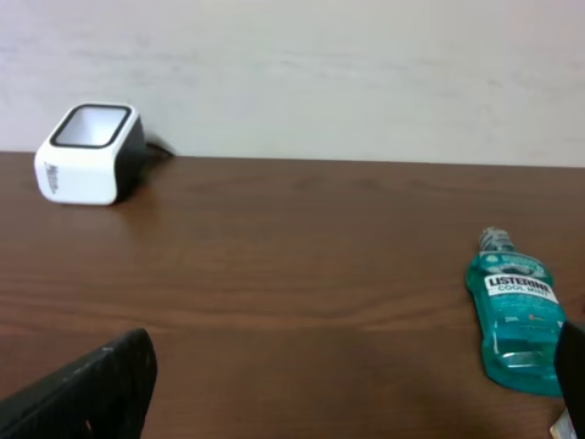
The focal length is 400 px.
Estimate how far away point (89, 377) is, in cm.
7.3
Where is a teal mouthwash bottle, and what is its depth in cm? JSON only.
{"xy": [510, 279], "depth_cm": 33.6}
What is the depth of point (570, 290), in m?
0.384
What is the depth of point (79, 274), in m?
0.359
